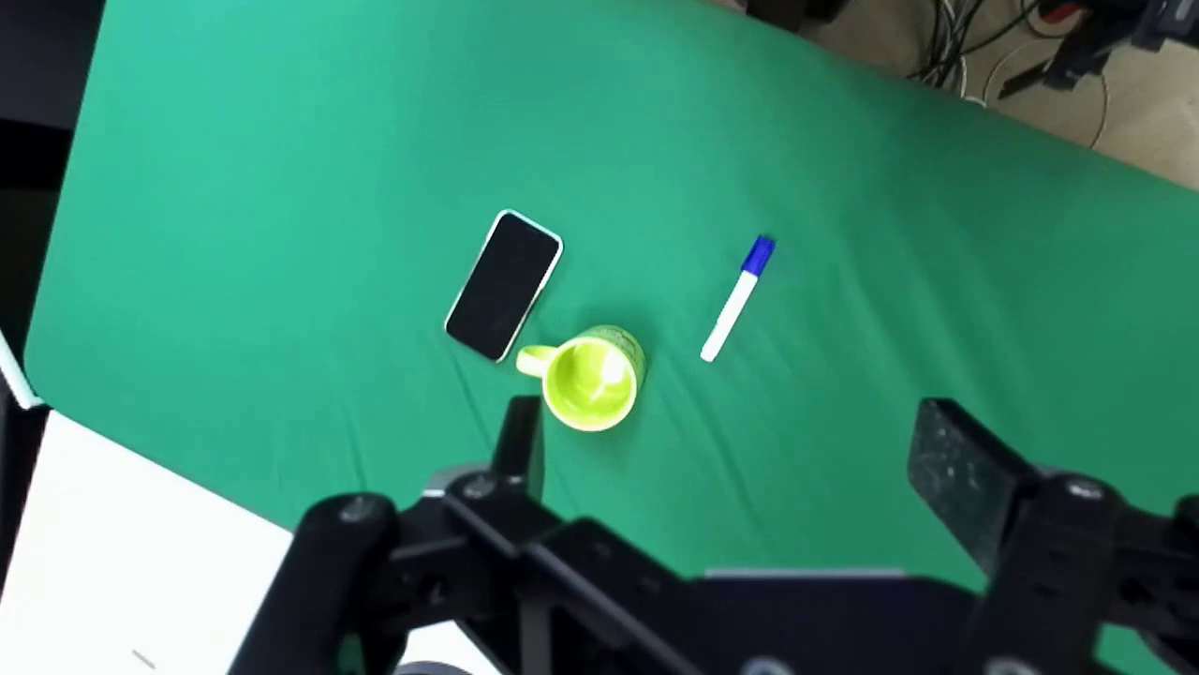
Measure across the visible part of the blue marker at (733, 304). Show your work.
Real size ≈ 13.4 cm
Edge pixels: (705, 360), (768, 237)
Apparent size = √((768 − 705)² + (360 − 237)²) = 138 px
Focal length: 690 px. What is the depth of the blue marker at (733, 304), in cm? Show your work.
Distance = focal length × real size ÷ apparent size = 690 × 13.4 ÷ 138 = 67.0 cm
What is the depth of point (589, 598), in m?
0.084
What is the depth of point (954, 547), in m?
0.681
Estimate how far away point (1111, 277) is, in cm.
61.8
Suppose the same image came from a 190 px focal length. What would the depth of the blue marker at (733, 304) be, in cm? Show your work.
Distance = focal length × real size ÷ apparent size = 190 × 13.4 ÷ 138 = 18.4 cm
